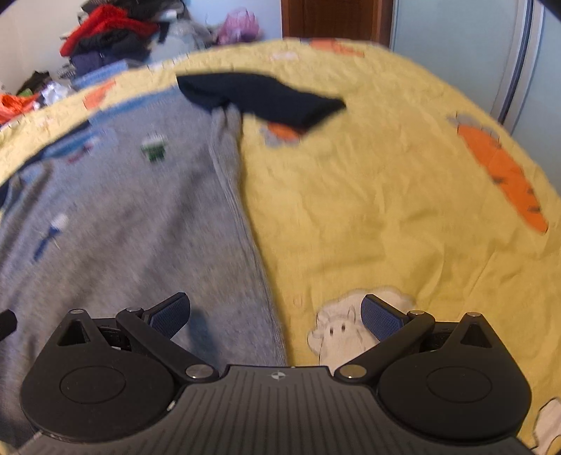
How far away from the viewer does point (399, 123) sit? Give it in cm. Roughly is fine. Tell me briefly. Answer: Point (399, 123) is at a depth of 29 cm.
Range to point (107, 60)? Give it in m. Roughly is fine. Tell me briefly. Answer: The depth of point (107, 60) is 1.07 m.
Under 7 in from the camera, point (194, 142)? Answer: no
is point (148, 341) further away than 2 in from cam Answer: yes
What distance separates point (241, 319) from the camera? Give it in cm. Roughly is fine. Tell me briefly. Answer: From the lens, point (241, 319) is about 15 cm away.
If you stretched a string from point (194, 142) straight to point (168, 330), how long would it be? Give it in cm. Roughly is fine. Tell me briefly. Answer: From point (194, 142) to point (168, 330) it is 23 cm.
